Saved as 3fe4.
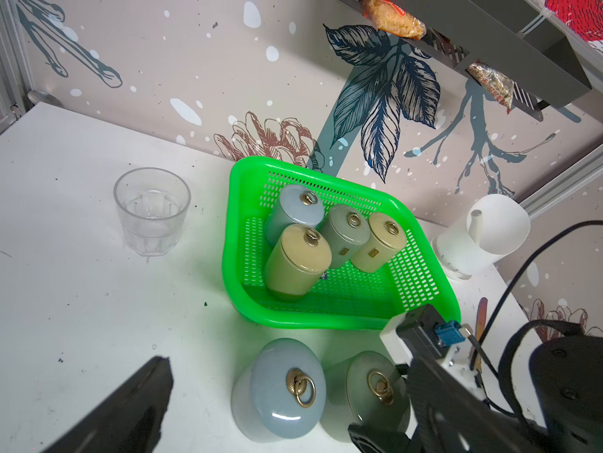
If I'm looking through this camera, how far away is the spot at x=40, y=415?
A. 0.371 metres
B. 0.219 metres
B.
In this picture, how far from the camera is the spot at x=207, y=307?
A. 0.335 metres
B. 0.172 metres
A.
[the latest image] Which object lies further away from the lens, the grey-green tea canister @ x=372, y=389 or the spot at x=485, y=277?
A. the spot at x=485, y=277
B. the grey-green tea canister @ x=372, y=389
A.
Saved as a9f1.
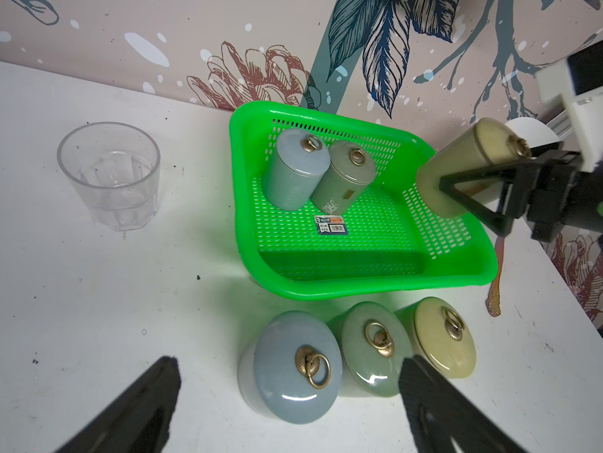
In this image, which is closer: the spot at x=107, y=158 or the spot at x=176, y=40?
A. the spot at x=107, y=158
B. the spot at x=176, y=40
A.
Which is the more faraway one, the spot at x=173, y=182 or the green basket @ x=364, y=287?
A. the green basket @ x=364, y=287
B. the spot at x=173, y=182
B.
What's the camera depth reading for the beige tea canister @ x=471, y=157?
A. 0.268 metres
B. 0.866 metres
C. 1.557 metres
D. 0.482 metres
A.
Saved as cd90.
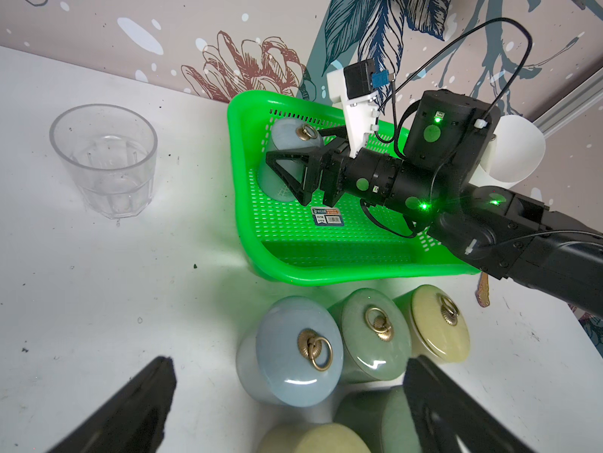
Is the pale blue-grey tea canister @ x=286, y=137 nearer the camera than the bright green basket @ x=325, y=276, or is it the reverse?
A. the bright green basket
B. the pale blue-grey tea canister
A.
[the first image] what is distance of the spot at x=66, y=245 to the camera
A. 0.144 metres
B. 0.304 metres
B.
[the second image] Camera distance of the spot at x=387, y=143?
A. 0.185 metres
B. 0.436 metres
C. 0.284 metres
B.
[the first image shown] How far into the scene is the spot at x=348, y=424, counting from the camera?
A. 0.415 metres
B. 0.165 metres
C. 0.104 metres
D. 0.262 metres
D.
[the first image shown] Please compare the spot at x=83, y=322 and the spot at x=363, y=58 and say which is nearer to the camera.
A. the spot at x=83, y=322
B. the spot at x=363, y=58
A.
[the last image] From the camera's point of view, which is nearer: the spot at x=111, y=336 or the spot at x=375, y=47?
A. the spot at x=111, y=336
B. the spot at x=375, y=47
A.
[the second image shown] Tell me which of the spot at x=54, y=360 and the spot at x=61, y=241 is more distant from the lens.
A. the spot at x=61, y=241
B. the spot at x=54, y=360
A.
